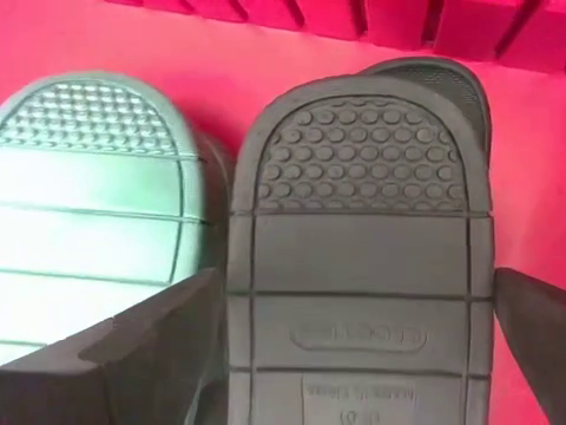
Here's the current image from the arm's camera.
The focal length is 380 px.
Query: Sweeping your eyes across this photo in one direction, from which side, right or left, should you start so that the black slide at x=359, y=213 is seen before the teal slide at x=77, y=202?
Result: Right.
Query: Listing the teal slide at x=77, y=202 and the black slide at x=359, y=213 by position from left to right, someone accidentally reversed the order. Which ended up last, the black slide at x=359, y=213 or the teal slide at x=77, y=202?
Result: The teal slide.
